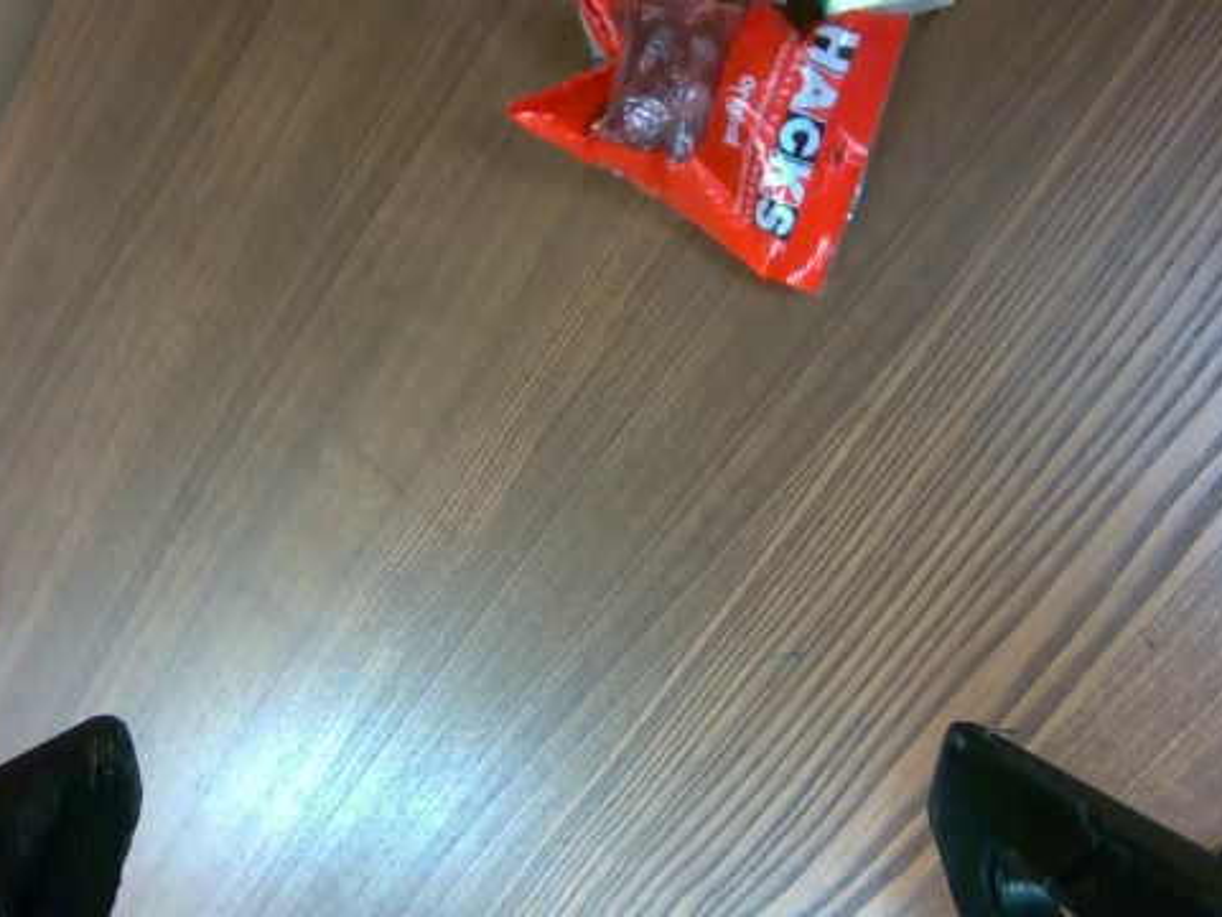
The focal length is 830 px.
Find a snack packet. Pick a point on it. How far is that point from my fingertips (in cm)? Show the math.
Where the fingertips would meet: at (532, 760), depth ≈ 9.5 cm
Snack packet: at (726, 110), depth ≈ 35.1 cm
Ahead = object depth - fingertip depth = 35.1 - 9.5 = 25.6 cm
Right of the fingertips ≈ 8.2 cm
Down from the fingertips ≈ -18.2 cm
Straight-line distance = √(ahead² + right² + down²) = √(25.6² + 8.2² + (-18.2)²) = 32.5 cm
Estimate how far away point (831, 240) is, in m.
0.366
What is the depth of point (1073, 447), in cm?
35.7
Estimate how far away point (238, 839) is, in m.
0.484
